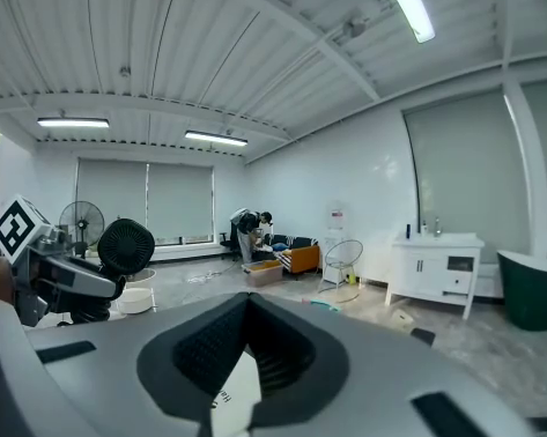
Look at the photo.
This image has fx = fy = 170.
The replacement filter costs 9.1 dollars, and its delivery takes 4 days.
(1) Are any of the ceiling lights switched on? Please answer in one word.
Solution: Yes
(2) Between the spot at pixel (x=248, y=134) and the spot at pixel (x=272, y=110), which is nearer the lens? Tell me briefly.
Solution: The spot at pixel (x=272, y=110) is in front.
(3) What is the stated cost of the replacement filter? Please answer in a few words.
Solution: 9.1 dollars
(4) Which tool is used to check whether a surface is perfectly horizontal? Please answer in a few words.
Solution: A spirit level
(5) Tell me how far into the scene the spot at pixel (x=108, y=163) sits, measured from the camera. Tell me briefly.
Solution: 2.89 m or so.
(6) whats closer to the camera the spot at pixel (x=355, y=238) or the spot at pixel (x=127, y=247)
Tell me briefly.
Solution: I'd say the spot at pixel (x=127, y=247).
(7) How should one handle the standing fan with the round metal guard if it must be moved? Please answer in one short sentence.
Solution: Switch it off and unplug it, then lift it by its stand rather than by the guard.
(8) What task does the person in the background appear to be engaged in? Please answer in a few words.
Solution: Bending over to handle items
